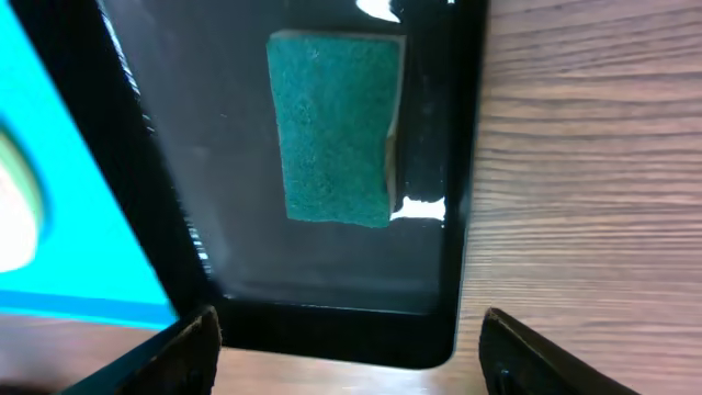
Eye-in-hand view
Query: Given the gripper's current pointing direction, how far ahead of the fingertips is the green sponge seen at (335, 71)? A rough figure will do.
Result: Roughly 8 centimetres.
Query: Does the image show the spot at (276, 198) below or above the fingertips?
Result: In the image, the spot at (276, 198) is above the fingertips.
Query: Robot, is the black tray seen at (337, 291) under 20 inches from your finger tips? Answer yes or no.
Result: Yes
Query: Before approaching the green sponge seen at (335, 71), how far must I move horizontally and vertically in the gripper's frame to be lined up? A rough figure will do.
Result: Left 1 centimetre; up 6 centimetres.
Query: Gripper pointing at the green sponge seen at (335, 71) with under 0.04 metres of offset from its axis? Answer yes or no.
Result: No
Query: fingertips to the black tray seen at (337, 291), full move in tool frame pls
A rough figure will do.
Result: Move 1 centimetre to the left, 10 centimetres down and 14 centimetres forward.
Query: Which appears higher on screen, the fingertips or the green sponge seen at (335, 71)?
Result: The green sponge seen at (335, 71) is higher in the image.
